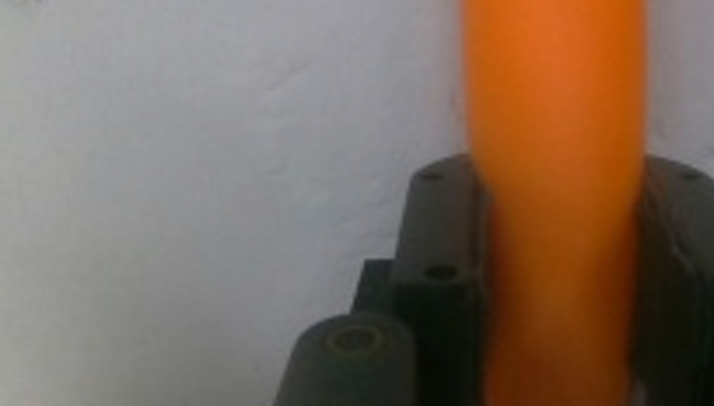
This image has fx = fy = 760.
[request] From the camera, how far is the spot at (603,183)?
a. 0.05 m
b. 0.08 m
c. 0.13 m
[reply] b. 0.08 m
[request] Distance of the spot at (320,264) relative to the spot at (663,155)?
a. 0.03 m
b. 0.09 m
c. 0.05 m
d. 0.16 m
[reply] c. 0.05 m
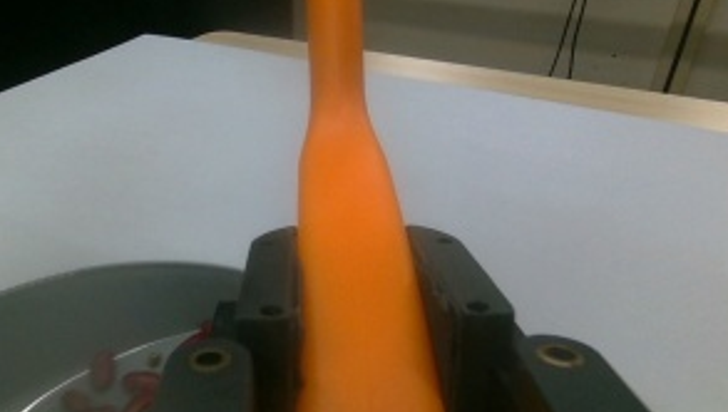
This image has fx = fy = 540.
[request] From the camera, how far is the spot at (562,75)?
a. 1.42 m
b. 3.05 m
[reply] a. 1.42 m
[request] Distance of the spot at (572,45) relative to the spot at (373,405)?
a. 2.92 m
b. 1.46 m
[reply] b. 1.46 m
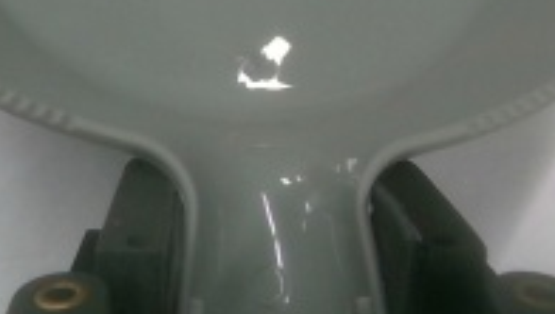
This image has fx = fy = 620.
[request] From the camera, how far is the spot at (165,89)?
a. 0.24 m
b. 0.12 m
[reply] b. 0.12 m
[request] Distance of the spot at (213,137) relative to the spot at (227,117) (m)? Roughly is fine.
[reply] 0.01 m
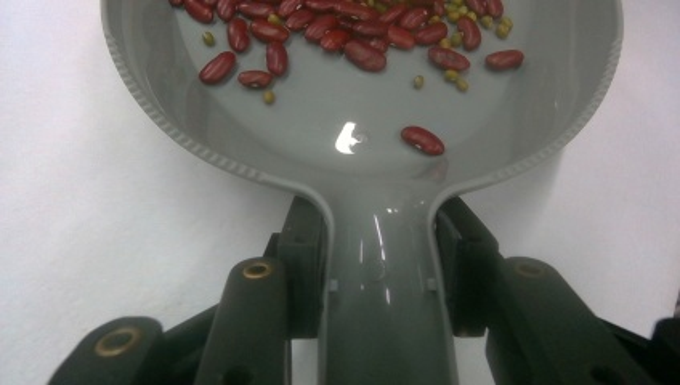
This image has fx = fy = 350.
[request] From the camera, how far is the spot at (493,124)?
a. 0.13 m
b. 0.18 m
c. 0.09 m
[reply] a. 0.13 m
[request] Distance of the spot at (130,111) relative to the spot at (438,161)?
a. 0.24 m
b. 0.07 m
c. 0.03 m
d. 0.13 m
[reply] d. 0.13 m
